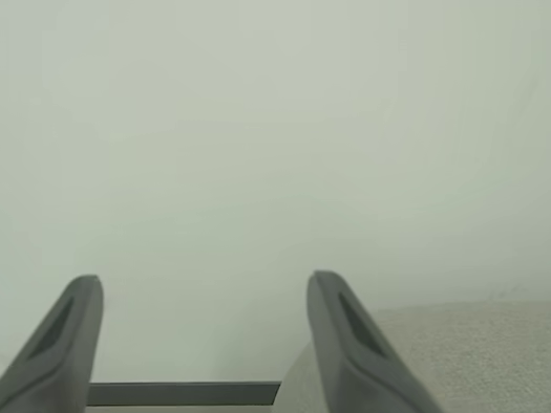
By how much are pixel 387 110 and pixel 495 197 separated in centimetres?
18.0

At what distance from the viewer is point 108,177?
61.7cm

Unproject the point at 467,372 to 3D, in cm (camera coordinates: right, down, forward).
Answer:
(12.9, 11.3, 37.0)

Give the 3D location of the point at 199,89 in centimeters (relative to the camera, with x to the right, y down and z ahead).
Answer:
(-8.4, -12.9, 59.1)

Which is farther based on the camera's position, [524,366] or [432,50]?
[432,50]

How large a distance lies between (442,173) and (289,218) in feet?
0.60

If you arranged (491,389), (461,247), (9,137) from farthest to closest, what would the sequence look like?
(461,247), (9,137), (491,389)

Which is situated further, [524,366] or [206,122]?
[206,122]

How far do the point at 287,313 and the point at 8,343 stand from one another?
1.327ft

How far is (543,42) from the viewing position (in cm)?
61.4

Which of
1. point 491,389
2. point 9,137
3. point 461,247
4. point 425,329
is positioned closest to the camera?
point 491,389

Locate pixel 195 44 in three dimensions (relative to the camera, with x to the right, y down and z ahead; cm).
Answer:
(-8.5, -17.2, 57.3)

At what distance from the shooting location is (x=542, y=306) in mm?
475

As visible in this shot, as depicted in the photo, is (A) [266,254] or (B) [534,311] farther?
(A) [266,254]

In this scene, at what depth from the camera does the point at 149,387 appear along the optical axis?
2.452ft

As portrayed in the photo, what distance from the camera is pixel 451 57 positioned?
24.09 inches

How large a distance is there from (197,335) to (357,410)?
2.184 ft

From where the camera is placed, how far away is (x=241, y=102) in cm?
60.3

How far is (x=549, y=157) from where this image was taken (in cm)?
67.3

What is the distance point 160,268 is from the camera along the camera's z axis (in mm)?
673

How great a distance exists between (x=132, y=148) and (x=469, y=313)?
0.39 meters

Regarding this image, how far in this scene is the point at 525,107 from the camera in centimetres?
64.3

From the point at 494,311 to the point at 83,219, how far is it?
458 mm
